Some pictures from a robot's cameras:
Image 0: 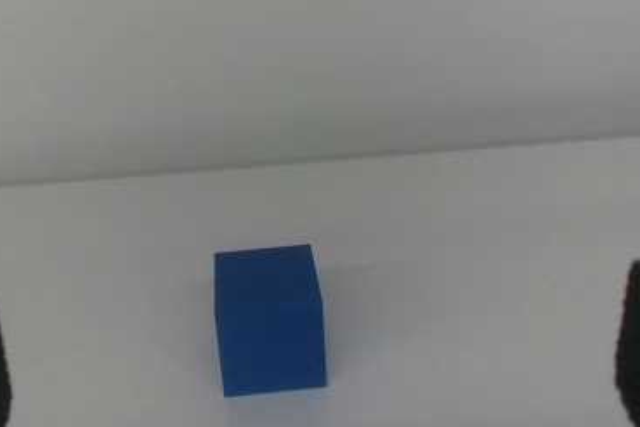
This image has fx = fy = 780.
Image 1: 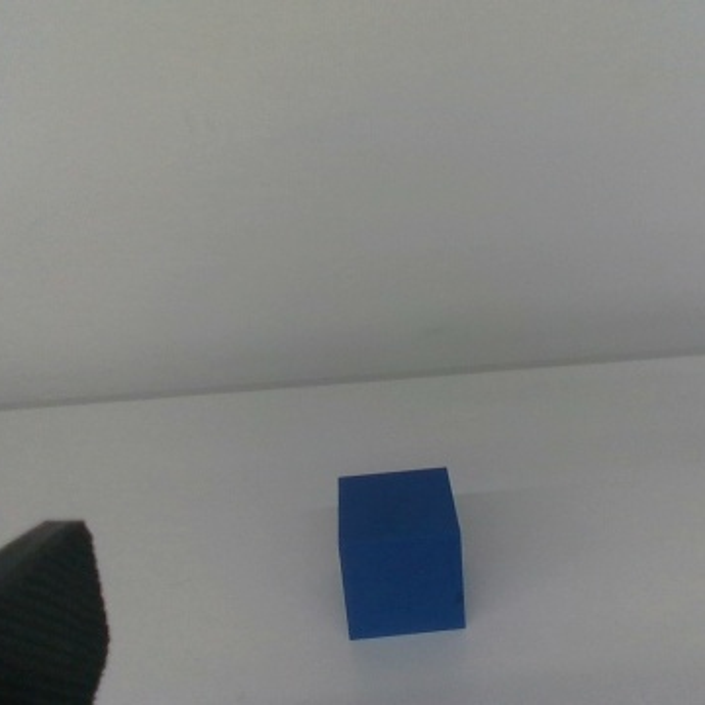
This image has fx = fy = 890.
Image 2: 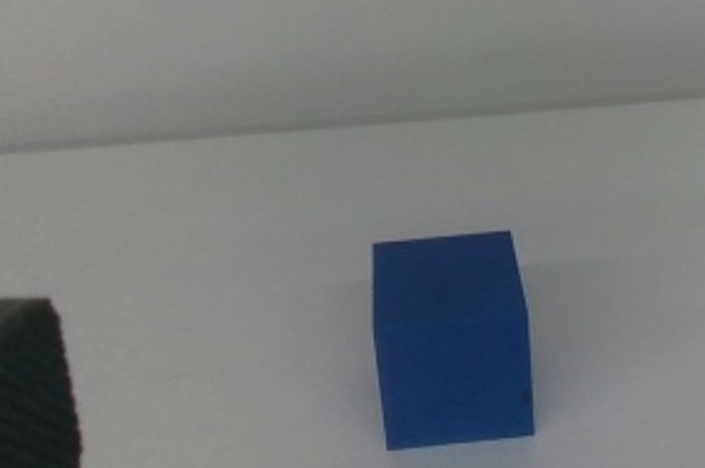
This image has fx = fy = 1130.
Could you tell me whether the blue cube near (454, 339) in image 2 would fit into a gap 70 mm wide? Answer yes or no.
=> yes
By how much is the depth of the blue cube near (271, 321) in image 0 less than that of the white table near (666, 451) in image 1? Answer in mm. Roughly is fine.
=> 139
